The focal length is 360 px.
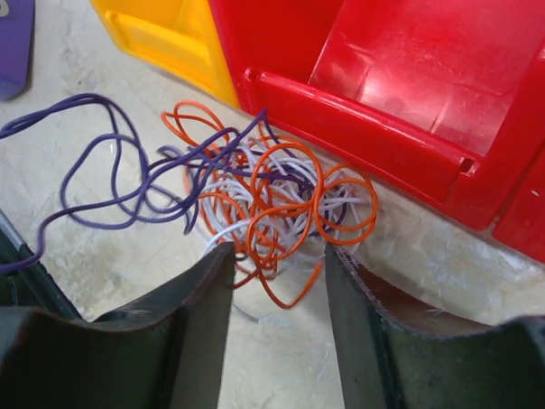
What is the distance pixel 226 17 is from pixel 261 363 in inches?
6.91

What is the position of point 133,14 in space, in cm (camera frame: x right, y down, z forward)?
(-8.7, -11.8, 22.3)

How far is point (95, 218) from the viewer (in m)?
0.299

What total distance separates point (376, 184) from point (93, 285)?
0.818 feet

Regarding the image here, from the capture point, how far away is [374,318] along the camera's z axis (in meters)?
0.070

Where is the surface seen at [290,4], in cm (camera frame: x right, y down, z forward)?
(0.8, -8.6, 15.3)

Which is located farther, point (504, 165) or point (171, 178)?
point (171, 178)

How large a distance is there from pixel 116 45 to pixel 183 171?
0.090m

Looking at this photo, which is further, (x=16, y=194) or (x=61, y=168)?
(x=16, y=194)

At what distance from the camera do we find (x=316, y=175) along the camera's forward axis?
15.5cm

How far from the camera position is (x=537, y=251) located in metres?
0.106

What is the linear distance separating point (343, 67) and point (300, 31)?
28mm

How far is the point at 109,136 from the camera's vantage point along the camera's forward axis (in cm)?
29.2

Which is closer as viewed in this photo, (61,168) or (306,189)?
(306,189)

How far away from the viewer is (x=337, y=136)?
141 mm

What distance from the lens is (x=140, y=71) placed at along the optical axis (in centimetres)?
27.3

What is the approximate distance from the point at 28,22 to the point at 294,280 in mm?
387

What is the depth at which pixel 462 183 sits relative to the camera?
0.110 metres

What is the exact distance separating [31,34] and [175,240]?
0.997 feet

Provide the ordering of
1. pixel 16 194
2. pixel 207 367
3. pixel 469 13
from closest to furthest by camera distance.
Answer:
pixel 207 367 < pixel 469 13 < pixel 16 194

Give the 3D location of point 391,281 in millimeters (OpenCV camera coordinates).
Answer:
(56, 36, 164)

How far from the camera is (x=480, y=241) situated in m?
0.144

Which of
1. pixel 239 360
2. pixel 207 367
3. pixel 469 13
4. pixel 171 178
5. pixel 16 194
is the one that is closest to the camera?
pixel 207 367
